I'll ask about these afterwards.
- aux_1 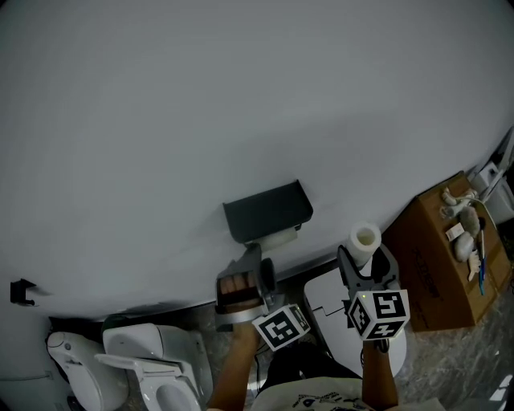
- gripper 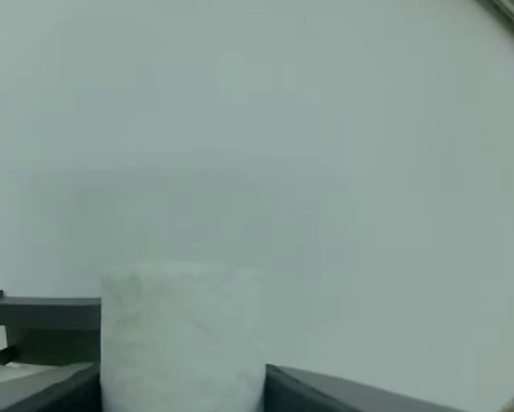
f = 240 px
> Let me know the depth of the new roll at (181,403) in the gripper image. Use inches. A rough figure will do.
Approx. 3 inches
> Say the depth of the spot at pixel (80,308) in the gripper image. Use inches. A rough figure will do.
Approx. 5 inches
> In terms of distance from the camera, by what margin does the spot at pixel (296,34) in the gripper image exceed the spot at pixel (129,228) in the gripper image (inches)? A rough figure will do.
Approx. 6 inches
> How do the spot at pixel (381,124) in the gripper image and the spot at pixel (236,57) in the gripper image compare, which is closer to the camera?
The spot at pixel (236,57) in the gripper image
